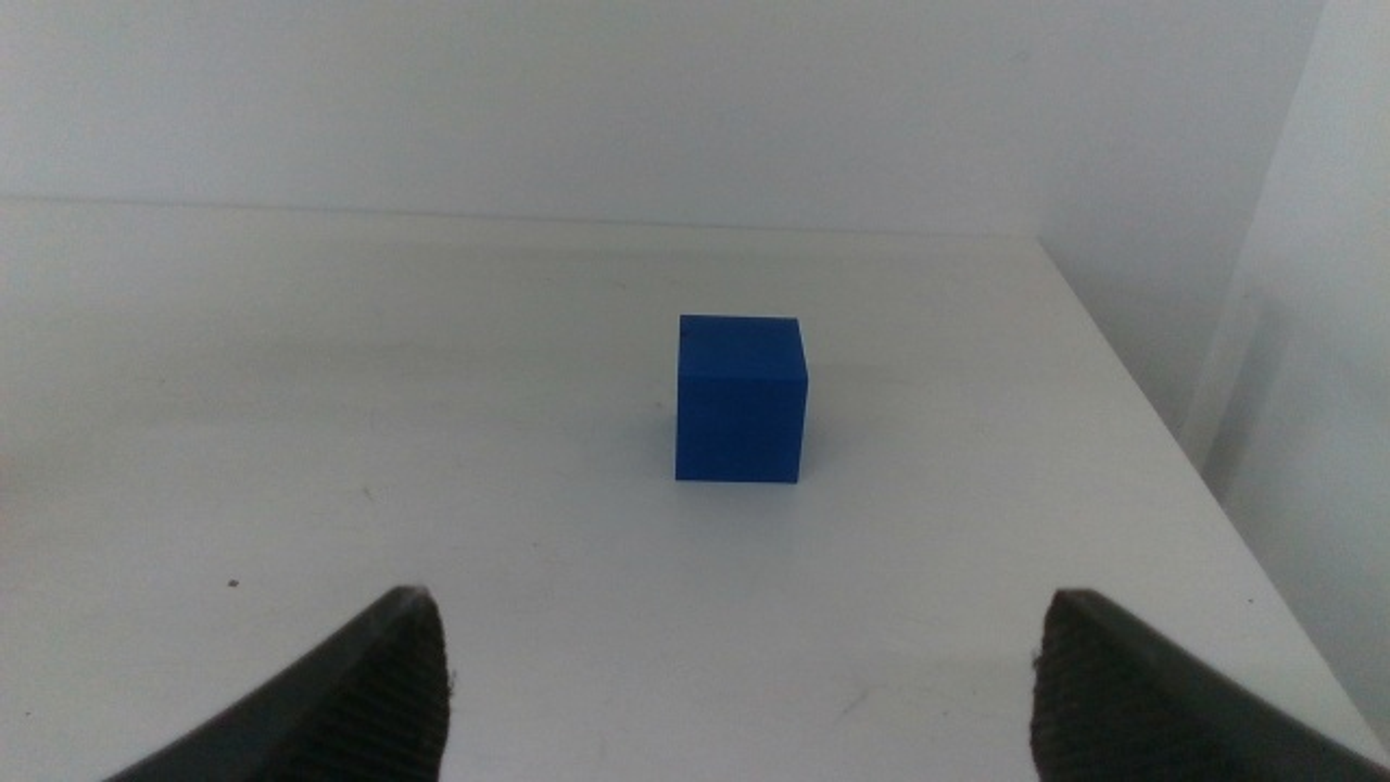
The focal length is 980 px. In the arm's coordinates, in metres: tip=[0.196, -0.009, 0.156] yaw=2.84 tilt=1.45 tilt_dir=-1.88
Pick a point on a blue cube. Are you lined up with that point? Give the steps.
Blue cube: pixel (741, 400)
Going straight down, the gripper lands: below the picture
Gap right in the picture ~ 0.015 m
Gap up in the picture ~ 0.247 m
Picture right, in the arm's axes = (cos(yaw), sin(yaw)) = (cos(2.84), sin(2.84)) = (-0.955, 0.297)
Picture up, in the arm's axes = (-sin(yaw), cos(yaw)) = (-0.297, -0.955)
Move = gap right * picture right + gap up * picture up = 0.015 * (-0.955, 0.297) + 0.247 * (-0.297, -0.955) = (-0.088, -0.231) m
Target = tip + move = (0.196, -0.009) + (-0.088, -0.231) = (0.108, -0.240) m
Length of the move = sqrt((-0.088)**2 + (-0.231)**2) = 0.247 m
Lined up (within 0.02 m)? 0.247 >= 0.02, so no
